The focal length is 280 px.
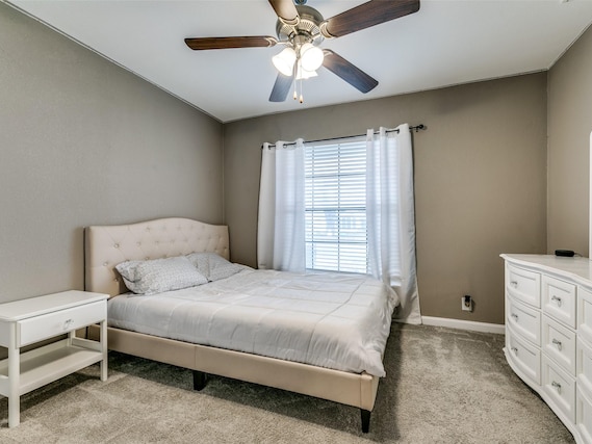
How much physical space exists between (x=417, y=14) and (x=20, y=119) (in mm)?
2840

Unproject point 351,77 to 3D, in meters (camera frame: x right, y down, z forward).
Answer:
(0.43, -1.10, 2.08)

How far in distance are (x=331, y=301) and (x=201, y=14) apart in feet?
7.36

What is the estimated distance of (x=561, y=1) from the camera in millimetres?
1723

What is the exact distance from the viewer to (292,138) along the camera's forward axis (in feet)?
11.9

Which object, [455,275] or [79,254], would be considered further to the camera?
[455,275]

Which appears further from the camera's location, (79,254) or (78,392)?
(79,254)

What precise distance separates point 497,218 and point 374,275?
1384 millimetres

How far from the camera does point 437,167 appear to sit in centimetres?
294

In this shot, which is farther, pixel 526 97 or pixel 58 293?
pixel 526 97

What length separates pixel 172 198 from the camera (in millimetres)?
3193

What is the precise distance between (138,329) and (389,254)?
8.11 feet

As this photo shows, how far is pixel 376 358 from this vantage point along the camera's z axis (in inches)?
57.8

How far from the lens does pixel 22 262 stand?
6.49 ft

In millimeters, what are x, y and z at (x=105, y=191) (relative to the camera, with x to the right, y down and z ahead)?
(-1675, -267, 2514)

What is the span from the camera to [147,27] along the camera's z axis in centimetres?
210

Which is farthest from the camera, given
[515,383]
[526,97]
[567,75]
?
[526,97]

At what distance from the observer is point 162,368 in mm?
2247

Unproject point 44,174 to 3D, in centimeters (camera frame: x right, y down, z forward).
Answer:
(-183, -35, 210)

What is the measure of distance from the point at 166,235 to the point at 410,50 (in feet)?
9.56

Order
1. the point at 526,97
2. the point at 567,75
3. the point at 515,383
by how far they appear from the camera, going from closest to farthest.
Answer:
the point at 515,383 → the point at 567,75 → the point at 526,97

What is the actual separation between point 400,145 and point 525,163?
121 cm

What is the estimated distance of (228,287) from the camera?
102 inches
